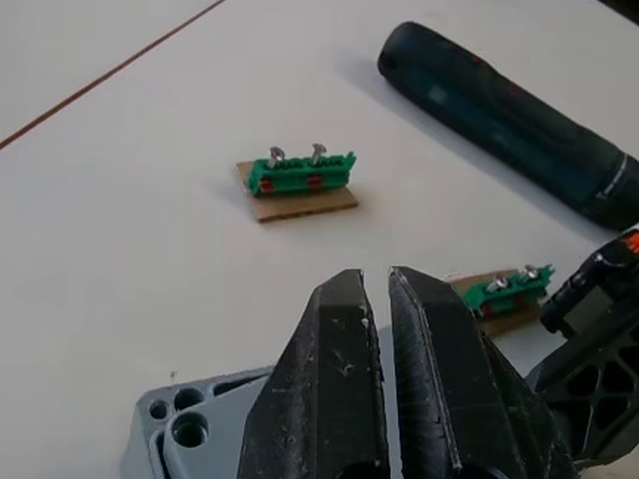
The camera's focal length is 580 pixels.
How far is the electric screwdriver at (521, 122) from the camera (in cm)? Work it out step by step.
Real span ~ 3.6 cm
Edge pixels: (499, 157), (536, 100)
Span in pixels = sqrt((536 - 499)**2 + (157 - 100)**2) = 68 px
Depth = focal length * real span / span in pixels = 580 * 3.6 / 68 = 30.7 cm
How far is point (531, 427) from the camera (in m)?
0.065
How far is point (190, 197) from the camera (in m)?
0.234
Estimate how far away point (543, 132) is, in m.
0.314
